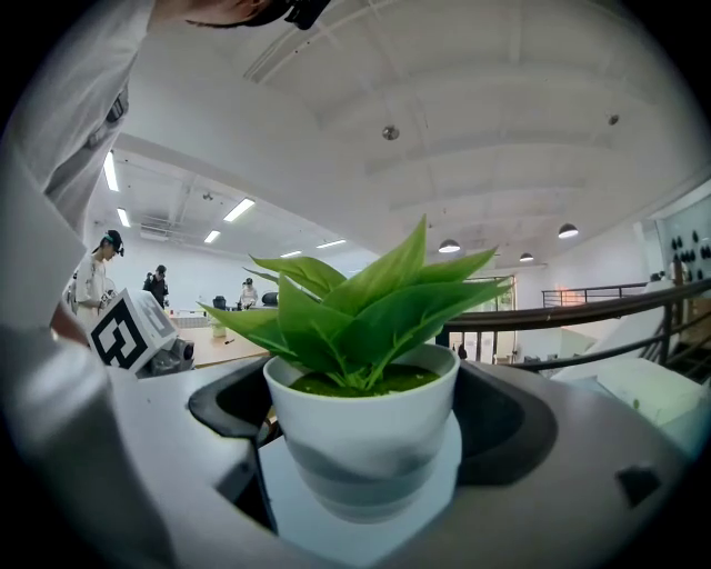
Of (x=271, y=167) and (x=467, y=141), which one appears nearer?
(x=271, y=167)

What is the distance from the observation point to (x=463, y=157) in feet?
8.116

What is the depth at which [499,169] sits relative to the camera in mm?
2496

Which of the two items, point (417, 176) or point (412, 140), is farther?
point (417, 176)

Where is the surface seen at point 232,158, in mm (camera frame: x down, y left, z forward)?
(-1105, 1163, 1080)

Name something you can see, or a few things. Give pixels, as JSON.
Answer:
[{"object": "pot", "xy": [361, 427]}]

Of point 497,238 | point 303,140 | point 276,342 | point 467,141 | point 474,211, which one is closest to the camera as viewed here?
point 276,342

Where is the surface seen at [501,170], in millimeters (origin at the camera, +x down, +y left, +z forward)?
(-2329, -2968, 2510)

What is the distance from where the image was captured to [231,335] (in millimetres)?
1218

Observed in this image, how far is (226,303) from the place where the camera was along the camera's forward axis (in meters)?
5.136

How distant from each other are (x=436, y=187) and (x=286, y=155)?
3271 millimetres

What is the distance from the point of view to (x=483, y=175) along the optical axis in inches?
108.65

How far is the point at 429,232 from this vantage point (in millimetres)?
5245

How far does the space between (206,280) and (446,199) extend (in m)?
7.787

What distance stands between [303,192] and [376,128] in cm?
162.1

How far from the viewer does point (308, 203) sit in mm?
2044

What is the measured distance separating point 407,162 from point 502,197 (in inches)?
106.67

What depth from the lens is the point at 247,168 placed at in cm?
123.1
